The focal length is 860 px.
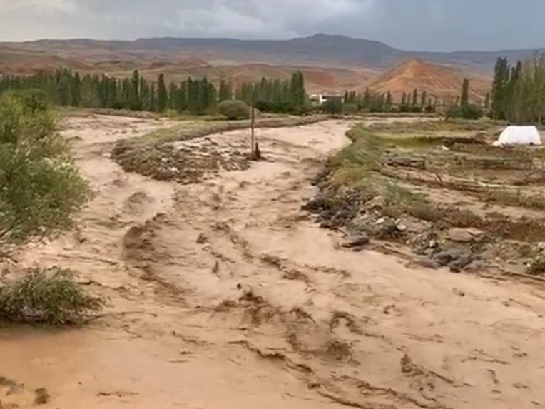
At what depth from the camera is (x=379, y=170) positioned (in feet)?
114

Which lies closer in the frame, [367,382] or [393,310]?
[367,382]

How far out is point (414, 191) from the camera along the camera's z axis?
95.7ft

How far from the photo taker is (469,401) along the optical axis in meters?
12.4

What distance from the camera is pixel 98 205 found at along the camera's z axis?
86.4ft

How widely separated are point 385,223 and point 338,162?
14.8 meters

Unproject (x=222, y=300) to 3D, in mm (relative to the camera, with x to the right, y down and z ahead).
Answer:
(-984, 1886, 16862)

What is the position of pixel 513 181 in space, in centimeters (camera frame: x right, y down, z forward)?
(998, -94, 3541)

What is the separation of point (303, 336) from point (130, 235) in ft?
28.7

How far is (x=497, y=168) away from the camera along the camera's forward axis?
4217cm

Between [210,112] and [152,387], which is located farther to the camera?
[210,112]

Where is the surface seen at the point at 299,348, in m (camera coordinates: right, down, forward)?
(0.44, 2.38, 14.19)

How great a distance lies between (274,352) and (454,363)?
2.92 metres

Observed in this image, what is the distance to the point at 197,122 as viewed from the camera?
5723cm

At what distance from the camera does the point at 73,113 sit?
63983 millimetres

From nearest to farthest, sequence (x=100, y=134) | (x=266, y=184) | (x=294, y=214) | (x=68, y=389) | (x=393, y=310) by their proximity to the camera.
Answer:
(x=68, y=389) → (x=393, y=310) → (x=294, y=214) → (x=266, y=184) → (x=100, y=134)

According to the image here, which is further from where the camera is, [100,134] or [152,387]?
[100,134]

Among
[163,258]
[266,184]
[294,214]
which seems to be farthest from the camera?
[266,184]

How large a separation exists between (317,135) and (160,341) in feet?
141

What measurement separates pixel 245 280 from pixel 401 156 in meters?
25.6

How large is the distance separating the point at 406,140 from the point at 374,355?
145 ft

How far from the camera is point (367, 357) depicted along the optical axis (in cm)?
1400

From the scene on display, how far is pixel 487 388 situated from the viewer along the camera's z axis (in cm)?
1291
